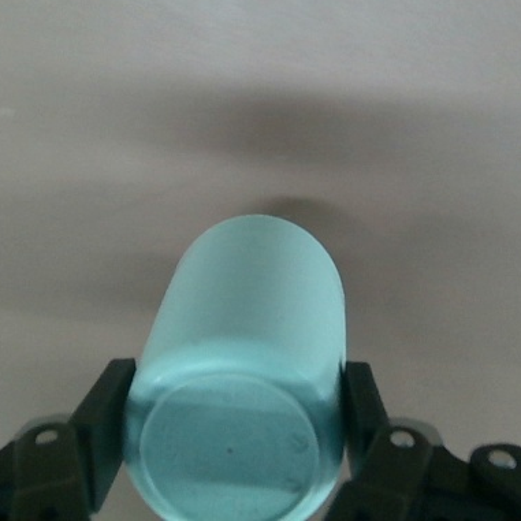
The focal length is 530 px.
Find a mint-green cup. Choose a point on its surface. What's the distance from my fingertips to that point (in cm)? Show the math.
Where the fingertips would meet: at (243, 387), depth ≈ 16.4 cm
Mint-green cup: at (234, 438), depth ≈ 12.8 cm
Forward = object depth − fingertip depth = 12.8 − 16.4 = -3.6 cm
Right of the fingertips ≈ 0.0 cm
Down from the fingertips ≈ -0.1 cm
Total distance = √(forward² + right² + down²) = √((-3.6)² + 0.0² + (-0.1)²) = 3.6 cm
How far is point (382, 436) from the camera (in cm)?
11.3
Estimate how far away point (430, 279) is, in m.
0.28
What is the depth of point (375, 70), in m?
0.25
